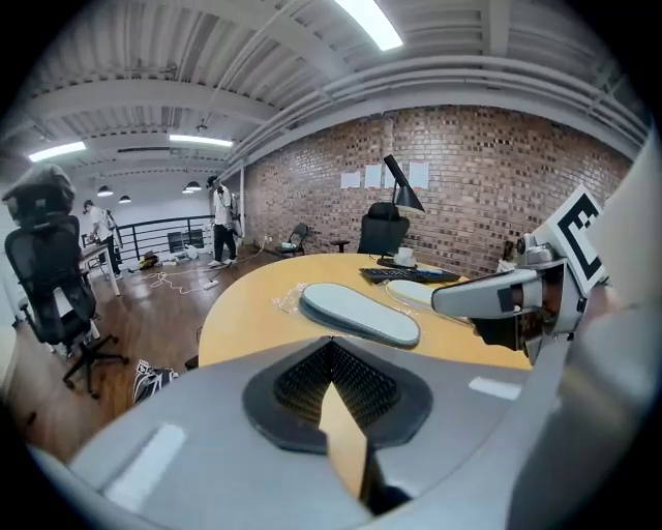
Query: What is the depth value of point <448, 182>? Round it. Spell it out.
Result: one hundred thirty-one centimetres
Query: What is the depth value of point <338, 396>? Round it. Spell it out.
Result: seventeen centimetres
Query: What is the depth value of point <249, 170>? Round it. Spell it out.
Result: three hundred sixty-nine centimetres
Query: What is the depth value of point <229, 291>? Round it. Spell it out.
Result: forty-three centimetres
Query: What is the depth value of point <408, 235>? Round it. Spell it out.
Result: one hundred seventy-two centimetres
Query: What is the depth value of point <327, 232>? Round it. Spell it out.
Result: two hundred forty-seven centimetres
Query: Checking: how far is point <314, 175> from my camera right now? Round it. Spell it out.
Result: two hundred thirty-eight centimetres
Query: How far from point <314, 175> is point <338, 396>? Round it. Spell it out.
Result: two hundred seventy-six centimetres
